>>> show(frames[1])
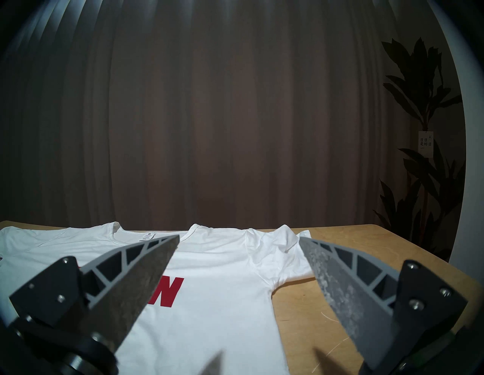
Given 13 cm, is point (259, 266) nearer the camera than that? no
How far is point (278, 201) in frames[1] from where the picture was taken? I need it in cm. approximately 105.5 cm
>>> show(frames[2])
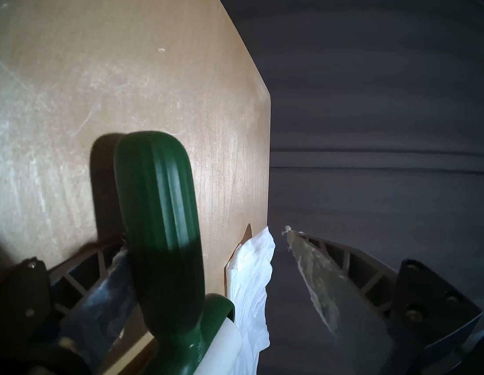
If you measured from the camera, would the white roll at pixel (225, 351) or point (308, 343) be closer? the white roll at pixel (225, 351)
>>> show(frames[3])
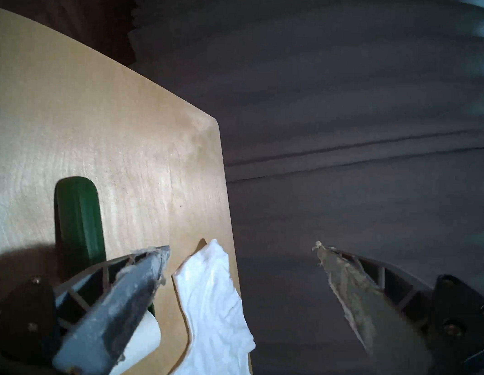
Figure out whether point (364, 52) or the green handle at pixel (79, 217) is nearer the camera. the green handle at pixel (79, 217)
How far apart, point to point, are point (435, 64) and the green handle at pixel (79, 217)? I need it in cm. approximately 130.4 cm
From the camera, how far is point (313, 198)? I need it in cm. approximately 100.5 cm
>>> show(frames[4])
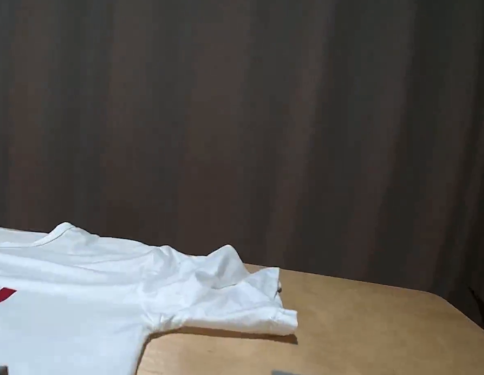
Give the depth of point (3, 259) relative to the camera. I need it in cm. approximately 34.6 cm
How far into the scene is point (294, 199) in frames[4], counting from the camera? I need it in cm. approximately 109.1 cm
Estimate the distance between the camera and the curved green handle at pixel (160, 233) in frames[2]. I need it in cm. approximately 7.5 cm
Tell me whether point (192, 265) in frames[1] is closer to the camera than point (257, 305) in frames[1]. no
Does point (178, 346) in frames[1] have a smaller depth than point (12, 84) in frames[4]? yes
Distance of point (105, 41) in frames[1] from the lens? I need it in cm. approximately 85.4 cm
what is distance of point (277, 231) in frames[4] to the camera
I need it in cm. approximately 110.4 cm
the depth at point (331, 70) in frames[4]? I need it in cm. approximately 105.2 cm
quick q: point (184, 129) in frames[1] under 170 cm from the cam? yes
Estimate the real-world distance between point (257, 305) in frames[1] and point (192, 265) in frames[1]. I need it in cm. approximately 12.7 cm
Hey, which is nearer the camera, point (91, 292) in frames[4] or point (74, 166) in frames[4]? point (91, 292) in frames[4]
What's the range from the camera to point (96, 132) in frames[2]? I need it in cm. approximately 7.8 cm
